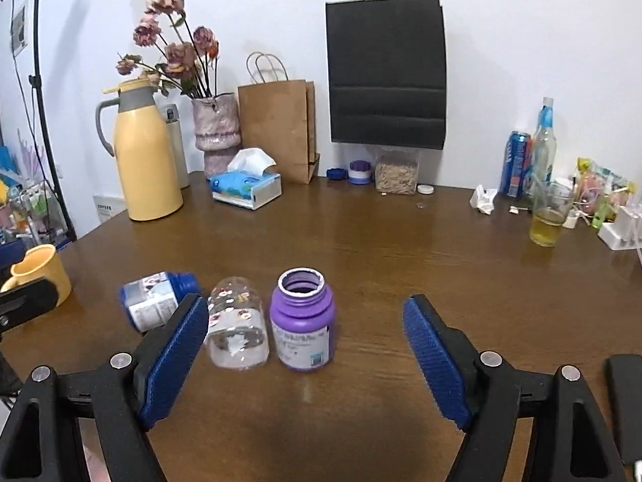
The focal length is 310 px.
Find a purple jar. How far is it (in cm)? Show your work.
Location: (303, 311)
Endpoints: (270, 319), (334, 319)
Size in the image = 334 - 270 = 64 px
Physical size ≈ 5.8 cm
Depth = focal length * physical size / size in the image = 310 * 5.8 / 64 = 28.1 cm
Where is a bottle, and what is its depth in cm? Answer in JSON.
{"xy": [236, 343], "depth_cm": 27.4}
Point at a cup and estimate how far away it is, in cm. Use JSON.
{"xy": [49, 270], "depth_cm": 34.8}
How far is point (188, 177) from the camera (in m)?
0.826
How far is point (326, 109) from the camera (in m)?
0.770
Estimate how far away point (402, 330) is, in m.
0.330
